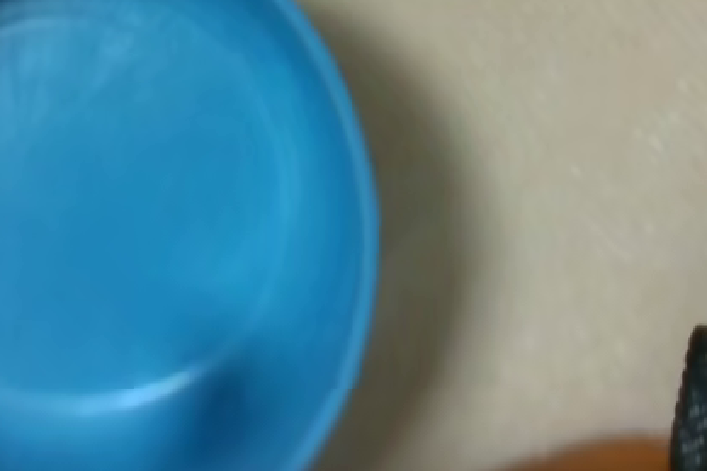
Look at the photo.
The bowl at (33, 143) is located nine centimetres from the end effector's fingertips.
